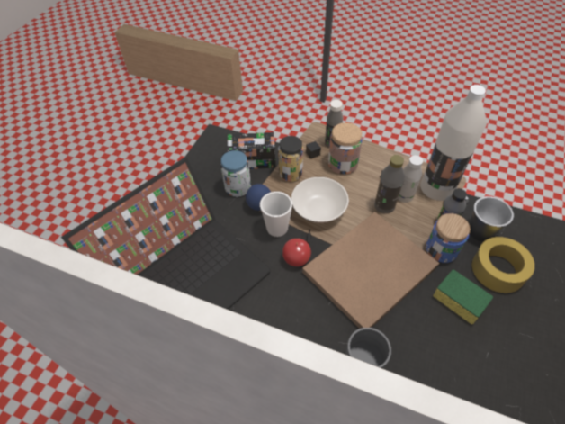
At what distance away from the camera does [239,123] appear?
269.3 centimetres

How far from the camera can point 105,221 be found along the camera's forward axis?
902 millimetres

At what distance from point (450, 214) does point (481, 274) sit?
0.148 meters

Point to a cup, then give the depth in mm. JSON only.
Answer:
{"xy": [492, 215], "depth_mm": 1056}

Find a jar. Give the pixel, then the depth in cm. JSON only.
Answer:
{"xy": [291, 158], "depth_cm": 109.9}

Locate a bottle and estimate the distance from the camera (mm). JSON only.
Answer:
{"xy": [411, 179], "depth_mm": 1057}

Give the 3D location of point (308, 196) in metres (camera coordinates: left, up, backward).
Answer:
(-0.066, 0.039, -1.132)

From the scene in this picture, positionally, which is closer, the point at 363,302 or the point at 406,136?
the point at 363,302

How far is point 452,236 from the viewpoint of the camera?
94.3 centimetres

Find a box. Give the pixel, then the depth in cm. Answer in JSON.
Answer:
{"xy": [370, 270], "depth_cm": 98.6}

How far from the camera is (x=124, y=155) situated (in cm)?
254.8

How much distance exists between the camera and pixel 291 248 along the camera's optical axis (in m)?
0.982

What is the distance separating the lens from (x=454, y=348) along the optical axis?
89.9 centimetres

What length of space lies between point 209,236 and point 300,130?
1707 mm

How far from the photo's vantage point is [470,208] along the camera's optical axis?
3.654ft

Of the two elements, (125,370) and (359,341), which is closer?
(125,370)

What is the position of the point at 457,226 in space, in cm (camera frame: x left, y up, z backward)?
(-38.1, -3.1, -95.8)

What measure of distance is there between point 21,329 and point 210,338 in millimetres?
582

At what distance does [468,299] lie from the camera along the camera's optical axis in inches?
36.21

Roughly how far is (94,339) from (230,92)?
2.378 meters

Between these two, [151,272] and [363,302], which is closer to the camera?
[363,302]
